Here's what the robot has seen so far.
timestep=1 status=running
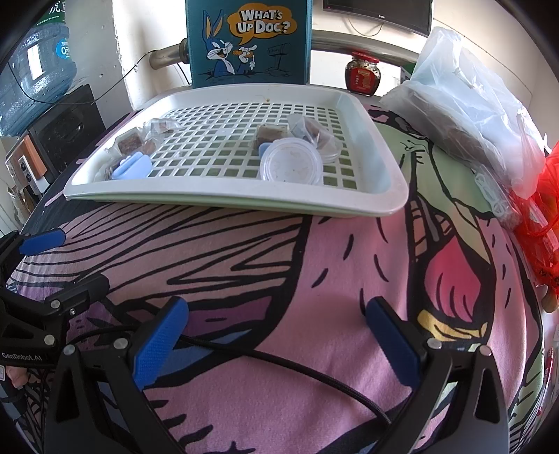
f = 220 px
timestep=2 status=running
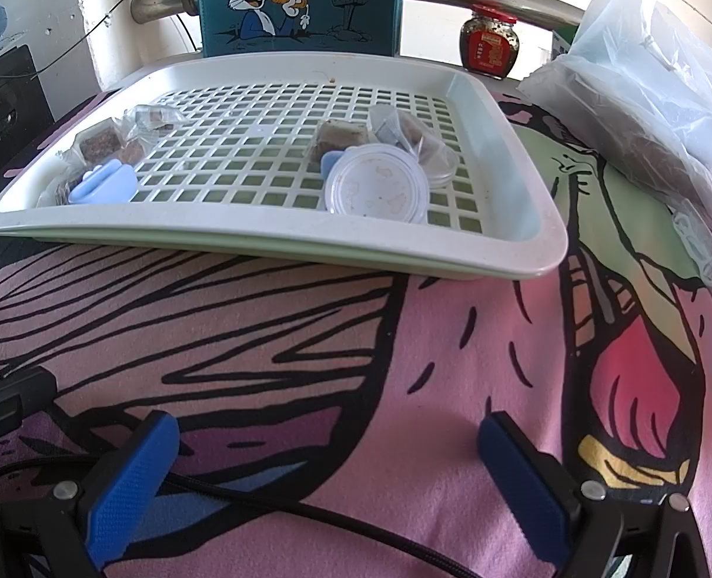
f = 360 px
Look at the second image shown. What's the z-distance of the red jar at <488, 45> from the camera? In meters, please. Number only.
0.373
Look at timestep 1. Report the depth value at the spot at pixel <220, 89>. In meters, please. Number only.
0.269
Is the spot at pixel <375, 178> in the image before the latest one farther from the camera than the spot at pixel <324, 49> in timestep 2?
No.
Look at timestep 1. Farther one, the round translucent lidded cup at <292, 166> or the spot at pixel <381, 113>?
spot at pixel <381, 113>
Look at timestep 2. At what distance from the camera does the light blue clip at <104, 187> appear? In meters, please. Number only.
0.154
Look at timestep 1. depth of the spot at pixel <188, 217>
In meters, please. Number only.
0.154
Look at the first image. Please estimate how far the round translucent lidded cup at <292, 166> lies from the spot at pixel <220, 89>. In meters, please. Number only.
0.243
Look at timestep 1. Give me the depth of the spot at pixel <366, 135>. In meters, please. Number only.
0.174
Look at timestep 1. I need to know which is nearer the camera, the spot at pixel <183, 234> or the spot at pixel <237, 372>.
spot at pixel <237, 372>
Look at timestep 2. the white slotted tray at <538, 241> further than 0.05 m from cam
Yes.
